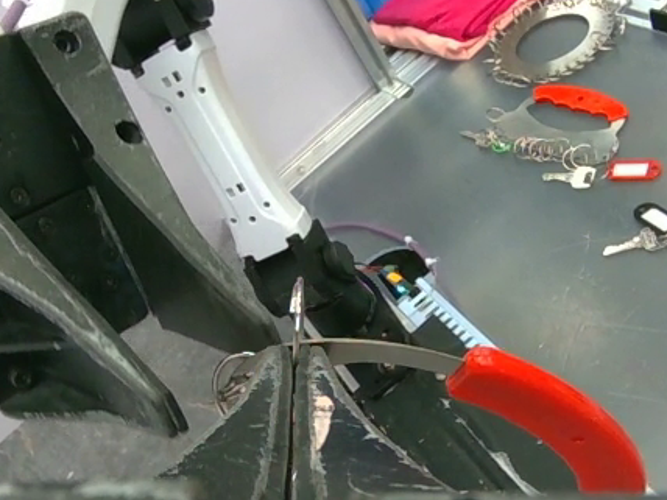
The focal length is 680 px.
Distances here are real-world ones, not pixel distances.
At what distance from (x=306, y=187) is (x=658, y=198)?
0.428 meters

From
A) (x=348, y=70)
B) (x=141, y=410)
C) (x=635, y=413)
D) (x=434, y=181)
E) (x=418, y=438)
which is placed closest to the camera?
(x=141, y=410)

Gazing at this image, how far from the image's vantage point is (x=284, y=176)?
3.026 feet

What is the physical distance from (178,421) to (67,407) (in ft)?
0.173

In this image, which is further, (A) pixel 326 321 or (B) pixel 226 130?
(A) pixel 326 321

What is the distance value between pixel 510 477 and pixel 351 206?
39.4 centimetres

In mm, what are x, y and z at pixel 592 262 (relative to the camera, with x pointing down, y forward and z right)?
(12, 614, 231)

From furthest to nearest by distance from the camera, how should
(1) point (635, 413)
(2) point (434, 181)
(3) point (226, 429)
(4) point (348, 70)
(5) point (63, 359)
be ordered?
(4) point (348, 70) > (2) point (434, 181) > (1) point (635, 413) > (5) point (63, 359) > (3) point (226, 429)

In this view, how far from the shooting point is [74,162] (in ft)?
0.684

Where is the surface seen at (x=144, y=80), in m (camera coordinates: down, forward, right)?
(-0.138, 0.546, -0.154)

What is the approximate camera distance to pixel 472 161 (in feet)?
2.519

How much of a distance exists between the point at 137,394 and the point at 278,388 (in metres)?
0.051

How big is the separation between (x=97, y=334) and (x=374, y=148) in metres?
0.737

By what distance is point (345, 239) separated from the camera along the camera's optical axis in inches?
31.29

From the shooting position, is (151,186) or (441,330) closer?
(151,186)

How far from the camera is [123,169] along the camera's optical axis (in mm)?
190

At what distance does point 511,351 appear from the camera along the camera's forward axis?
0.598m

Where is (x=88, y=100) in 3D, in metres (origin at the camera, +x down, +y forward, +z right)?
(-0.044, 0.195, -0.072)

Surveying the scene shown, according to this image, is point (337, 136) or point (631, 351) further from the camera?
point (337, 136)

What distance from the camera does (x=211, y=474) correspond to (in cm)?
8.0

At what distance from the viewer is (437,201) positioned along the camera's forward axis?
75.7 cm

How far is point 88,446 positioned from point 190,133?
17.70 inches

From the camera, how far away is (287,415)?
105 mm
